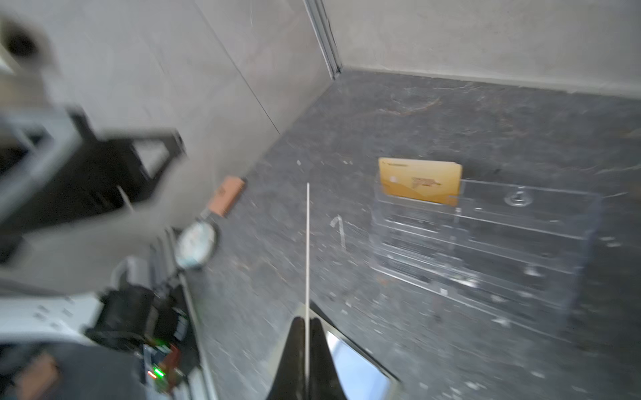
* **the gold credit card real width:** 0.046 m.
